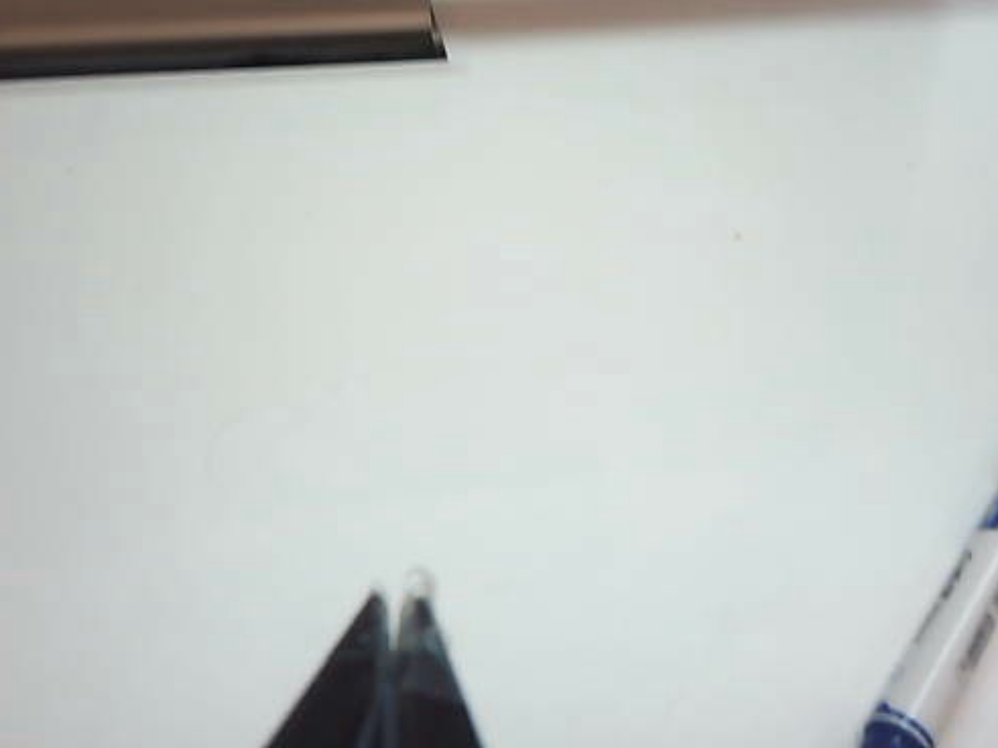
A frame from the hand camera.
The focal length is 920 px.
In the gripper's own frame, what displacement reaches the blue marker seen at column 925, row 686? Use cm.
11.5 centimetres right / 11.8 centimetres down / 8.3 centimetres forward
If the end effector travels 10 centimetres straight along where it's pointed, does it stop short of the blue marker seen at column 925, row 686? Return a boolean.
false
